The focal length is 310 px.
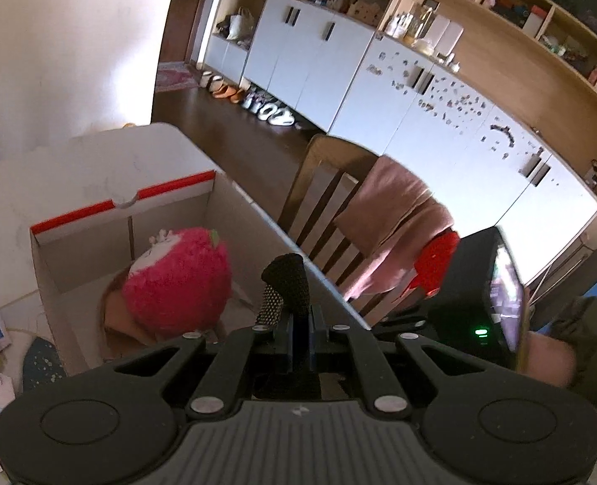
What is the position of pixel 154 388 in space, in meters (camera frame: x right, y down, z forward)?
(-0.033, 0.034, 0.061)

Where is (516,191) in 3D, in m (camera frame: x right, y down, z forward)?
(1.179, -0.272, 1.366)

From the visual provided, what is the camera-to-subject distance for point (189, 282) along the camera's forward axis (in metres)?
0.22

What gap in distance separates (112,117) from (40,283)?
119.4 centimetres

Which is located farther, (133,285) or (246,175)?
(246,175)

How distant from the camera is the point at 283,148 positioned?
210.5 cm

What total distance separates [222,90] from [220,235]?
240.6 centimetres

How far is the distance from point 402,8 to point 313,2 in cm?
64.7

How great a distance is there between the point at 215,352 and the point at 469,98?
5.832 feet

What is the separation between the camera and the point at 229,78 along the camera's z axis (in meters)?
2.46

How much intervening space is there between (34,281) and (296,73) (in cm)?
217.6

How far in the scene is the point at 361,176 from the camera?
69.3 centimetres

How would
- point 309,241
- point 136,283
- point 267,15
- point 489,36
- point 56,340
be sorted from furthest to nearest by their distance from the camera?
1. point 267,15
2. point 489,36
3. point 309,241
4. point 136,283
5. point 56,340

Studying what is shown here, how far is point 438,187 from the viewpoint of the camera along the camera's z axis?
1681 millimetres

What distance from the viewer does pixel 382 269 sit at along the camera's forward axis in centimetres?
67.2

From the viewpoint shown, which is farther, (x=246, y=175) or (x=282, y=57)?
(x=282, y=57)

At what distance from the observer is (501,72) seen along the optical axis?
1383mm

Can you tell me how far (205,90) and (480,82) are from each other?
2.14 meters

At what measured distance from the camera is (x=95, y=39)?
0.75m

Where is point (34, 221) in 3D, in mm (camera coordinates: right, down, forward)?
(-352, -26, 303)

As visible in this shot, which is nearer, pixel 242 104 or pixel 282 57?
pixel 282 57

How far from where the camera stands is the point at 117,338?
0.25m

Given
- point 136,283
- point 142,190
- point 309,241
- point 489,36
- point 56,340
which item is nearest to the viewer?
point 56,340
